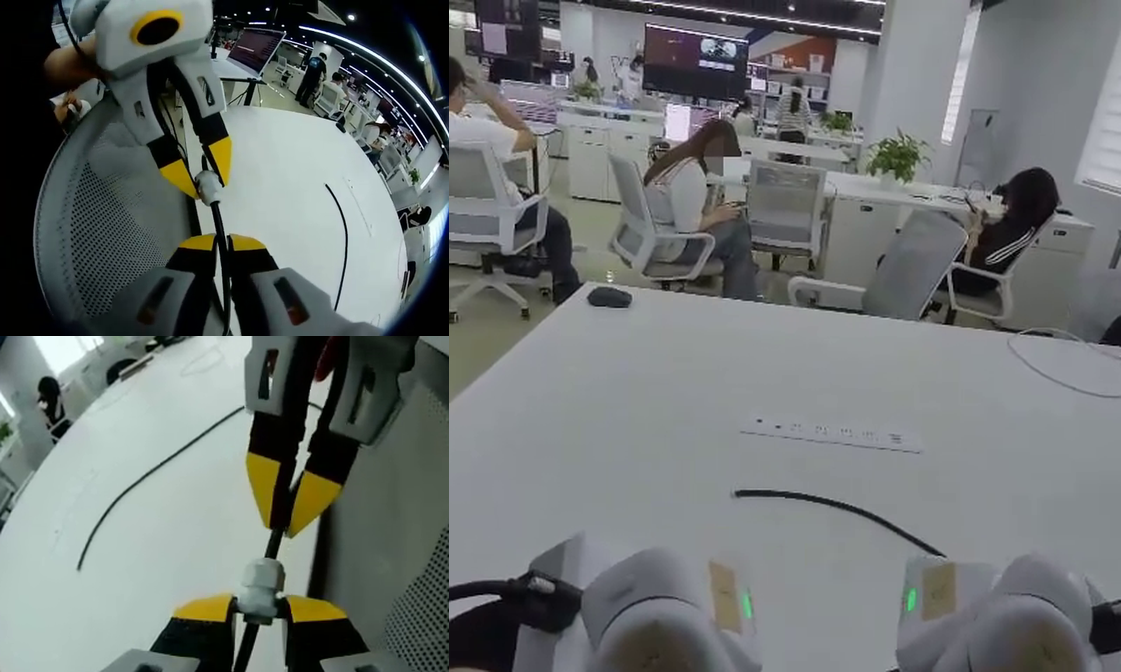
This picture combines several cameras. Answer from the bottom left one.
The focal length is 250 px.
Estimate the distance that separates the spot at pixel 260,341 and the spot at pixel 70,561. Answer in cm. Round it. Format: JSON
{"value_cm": 53}
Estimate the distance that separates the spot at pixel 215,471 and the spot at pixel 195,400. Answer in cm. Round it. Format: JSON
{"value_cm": 31}
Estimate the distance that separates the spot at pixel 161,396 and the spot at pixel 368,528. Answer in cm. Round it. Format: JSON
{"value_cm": 74}
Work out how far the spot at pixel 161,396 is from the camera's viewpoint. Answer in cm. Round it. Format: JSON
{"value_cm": 75}
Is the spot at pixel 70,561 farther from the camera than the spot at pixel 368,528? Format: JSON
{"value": true}
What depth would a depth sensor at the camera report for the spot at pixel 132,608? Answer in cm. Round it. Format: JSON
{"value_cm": 33}
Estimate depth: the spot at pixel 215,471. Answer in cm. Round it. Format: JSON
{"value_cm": 43}
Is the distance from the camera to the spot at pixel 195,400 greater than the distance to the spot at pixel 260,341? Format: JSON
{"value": true}
